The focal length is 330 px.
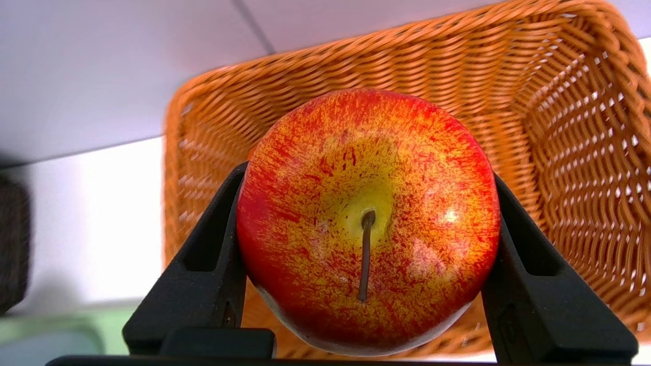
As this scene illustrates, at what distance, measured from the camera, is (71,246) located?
1.129 feet

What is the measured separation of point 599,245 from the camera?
0.646 ft

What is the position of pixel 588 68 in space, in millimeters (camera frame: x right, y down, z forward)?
(156, -71, 197)

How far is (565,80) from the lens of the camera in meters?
0.213

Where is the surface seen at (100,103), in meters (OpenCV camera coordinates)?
(-0.187, -0.069, 0.270)

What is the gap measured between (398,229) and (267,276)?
36 millimetres

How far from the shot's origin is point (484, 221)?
0.278ft

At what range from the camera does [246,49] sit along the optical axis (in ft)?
0.727

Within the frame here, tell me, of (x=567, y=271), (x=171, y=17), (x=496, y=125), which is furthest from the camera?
(x=496, y=125)

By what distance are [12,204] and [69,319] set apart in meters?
0.135

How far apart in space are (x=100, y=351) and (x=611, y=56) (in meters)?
0.451

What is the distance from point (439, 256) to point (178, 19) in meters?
0.191

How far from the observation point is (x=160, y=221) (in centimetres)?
32.9

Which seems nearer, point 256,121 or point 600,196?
point 600,196

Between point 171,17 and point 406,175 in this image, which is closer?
point 406,175

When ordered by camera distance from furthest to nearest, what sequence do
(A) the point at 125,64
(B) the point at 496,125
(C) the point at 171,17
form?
(B) the point at 496,125 → (A) the point at 125,64 → (C) the point at 171,17

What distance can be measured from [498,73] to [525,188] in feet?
0.285

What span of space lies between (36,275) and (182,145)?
26.1cm

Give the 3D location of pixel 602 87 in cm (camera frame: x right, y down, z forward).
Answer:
(15.9, -5.8, 19.0)

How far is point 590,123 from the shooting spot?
7.86 inches

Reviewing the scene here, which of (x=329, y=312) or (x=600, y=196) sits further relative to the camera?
(x=600, y=196)

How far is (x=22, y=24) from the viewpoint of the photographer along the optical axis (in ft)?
0.587

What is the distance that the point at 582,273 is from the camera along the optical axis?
0.680 feet
